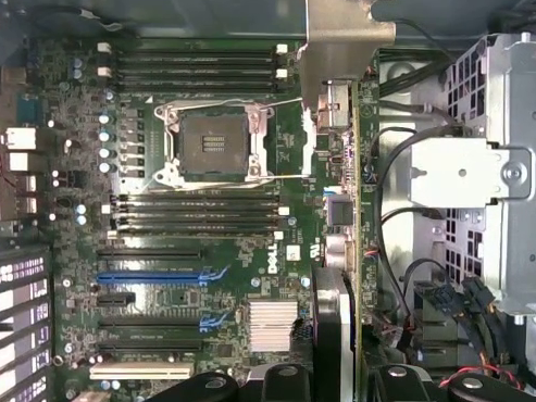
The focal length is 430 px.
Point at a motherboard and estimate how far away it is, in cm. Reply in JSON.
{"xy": [194, 195], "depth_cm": 37.1}
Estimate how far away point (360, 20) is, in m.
0.124
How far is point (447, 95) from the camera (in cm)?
38.4
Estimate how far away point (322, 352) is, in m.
0.132
